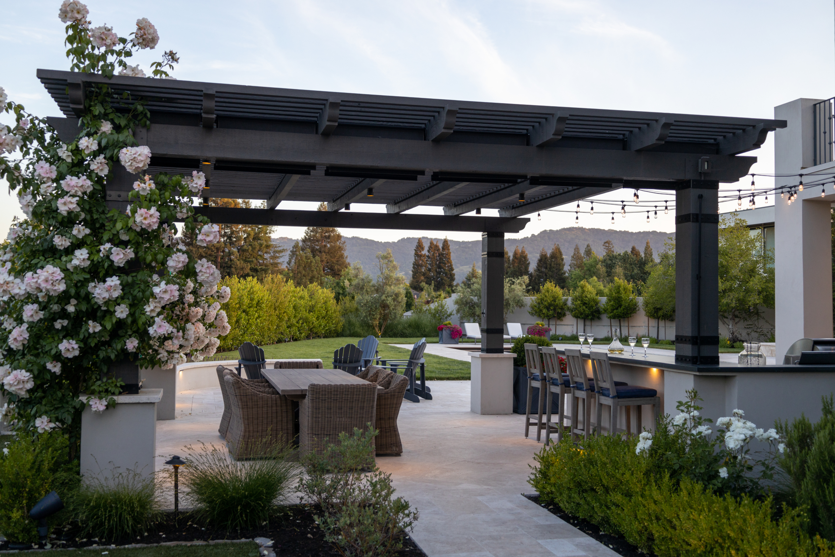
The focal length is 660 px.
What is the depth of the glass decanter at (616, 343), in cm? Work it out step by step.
Endpoints: (617, 329), (610, 353)
Physical span ≈ 26.4 cm
Span in pixels = √((617 - 610)² + (353 - 329)²) = 25 px
Distance = focal length × physical span / span in pixels = 660 × 26.4 / 25 = 697.0 cm
